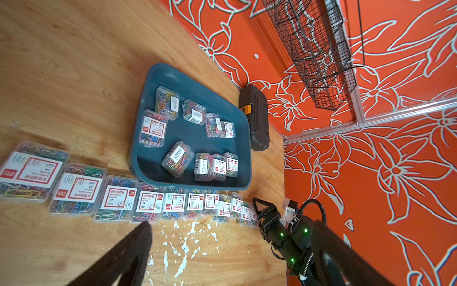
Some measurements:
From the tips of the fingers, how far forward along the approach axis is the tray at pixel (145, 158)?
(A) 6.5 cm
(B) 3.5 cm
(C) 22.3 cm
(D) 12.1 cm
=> (C)
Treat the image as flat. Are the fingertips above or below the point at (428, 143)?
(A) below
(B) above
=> (A)
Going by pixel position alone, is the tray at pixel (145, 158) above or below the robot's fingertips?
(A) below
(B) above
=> (B)
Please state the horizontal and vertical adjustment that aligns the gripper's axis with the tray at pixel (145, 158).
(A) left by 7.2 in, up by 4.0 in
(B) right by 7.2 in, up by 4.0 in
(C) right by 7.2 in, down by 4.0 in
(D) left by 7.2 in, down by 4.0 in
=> (D)
